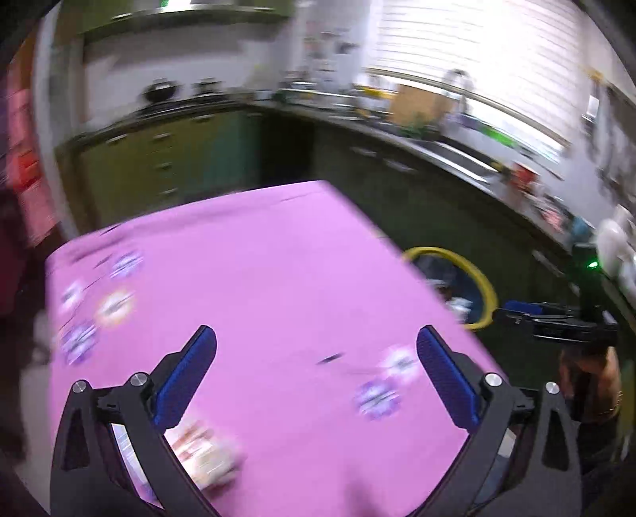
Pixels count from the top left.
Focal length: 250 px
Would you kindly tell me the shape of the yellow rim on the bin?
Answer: The yellow rim is a rounded ring.
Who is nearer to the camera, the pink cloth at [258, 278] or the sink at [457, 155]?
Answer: pink cloth
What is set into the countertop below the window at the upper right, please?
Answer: It is a metal kitchen sink.
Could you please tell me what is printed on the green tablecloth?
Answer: Flowers, but the tablecloth is pink.
